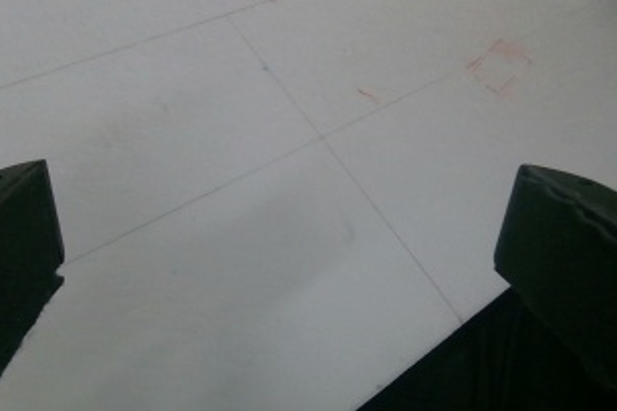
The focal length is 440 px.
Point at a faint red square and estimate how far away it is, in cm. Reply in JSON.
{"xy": [501, 65], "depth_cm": 26.6}
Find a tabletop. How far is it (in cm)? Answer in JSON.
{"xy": [228, 127], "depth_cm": 21.4}
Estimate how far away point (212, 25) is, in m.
0.241
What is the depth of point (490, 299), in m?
0.199
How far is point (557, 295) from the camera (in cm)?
7.5
